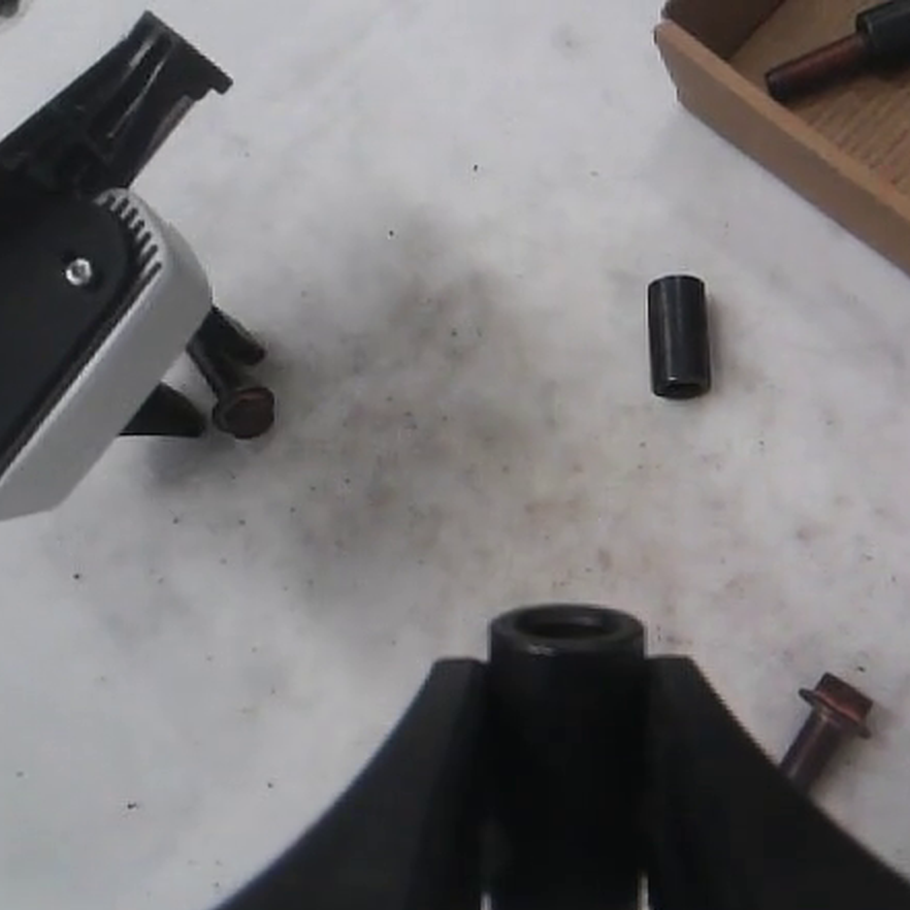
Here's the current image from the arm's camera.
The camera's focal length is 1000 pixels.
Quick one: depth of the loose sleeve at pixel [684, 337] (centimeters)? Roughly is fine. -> About 29 centimeters from the camera.
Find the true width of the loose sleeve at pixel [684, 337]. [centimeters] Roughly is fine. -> Around 2 centimeters, I'd say.
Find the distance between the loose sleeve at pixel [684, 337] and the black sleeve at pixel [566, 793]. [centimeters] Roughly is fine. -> I'd say 20 centimeters.
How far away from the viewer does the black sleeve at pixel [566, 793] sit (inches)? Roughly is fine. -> About 4 inches.
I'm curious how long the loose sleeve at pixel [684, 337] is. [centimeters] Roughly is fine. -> It measures roughly 4 centimeters.
